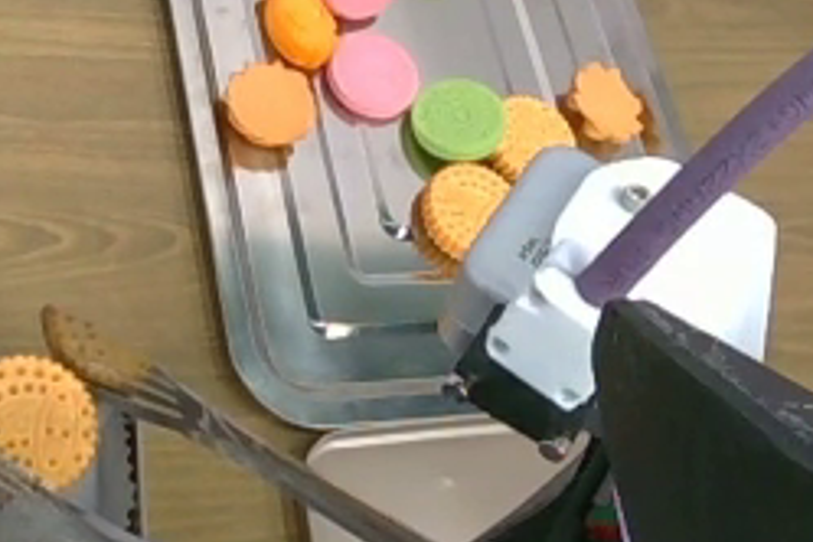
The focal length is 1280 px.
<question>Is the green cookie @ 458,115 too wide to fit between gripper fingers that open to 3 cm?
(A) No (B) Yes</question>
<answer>(B)</answer>
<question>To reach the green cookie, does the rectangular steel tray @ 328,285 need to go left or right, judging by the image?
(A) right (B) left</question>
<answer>(A)</answer>
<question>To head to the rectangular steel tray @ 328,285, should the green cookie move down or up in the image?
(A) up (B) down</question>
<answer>(B)</answer>
